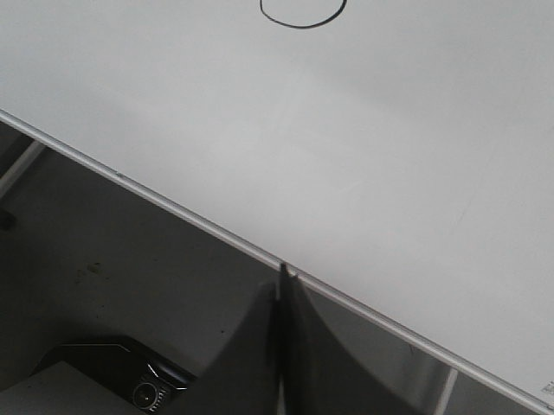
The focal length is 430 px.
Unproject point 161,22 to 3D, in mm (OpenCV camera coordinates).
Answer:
(-102, -159, 390)

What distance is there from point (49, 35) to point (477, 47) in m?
0.411

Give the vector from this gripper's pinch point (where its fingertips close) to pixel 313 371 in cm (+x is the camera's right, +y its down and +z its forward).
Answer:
(0.4, -0.3, -4.4)

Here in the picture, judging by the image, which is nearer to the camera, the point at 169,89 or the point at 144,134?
the point at 169,89

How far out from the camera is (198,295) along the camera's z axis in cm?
117.6

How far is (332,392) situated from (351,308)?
40.8cm

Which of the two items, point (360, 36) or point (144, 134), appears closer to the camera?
point (360, 36)

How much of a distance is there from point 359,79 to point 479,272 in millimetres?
198

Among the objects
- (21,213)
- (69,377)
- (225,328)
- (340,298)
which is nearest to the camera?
(340,298)

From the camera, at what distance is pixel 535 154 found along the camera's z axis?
0.314 m

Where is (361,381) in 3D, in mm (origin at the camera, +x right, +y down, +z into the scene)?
(14, 30, 69)

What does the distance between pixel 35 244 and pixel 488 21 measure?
1.292 m

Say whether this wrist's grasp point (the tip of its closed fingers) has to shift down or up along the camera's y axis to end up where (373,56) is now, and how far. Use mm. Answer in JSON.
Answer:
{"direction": "up", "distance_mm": 141}

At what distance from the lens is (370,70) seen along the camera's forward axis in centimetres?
33.5

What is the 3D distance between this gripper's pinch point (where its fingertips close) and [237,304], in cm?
108.2

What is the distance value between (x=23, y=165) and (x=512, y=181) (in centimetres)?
138.1

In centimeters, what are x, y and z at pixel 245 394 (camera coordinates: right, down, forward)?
(-0.4, 3.0, 6.5)

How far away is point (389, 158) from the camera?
0.363 meters

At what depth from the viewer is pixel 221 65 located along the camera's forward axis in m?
0.386

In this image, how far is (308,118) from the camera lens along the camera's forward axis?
376 millimetres

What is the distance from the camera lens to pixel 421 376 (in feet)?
3.581

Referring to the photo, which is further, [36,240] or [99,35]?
[36,240]

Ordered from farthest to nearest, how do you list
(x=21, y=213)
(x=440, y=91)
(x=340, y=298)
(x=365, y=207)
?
1. (x=21, y=213)
2. (x=340, y=298)
3. (x=365, y=207)
4. (x=440, y=91)

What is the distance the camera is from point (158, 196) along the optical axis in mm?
508

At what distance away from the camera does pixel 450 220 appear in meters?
0.366

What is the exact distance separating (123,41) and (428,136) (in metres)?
0.298

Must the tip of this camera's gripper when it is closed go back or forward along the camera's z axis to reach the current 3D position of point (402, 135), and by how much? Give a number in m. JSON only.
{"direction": "forward", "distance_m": 0.233}
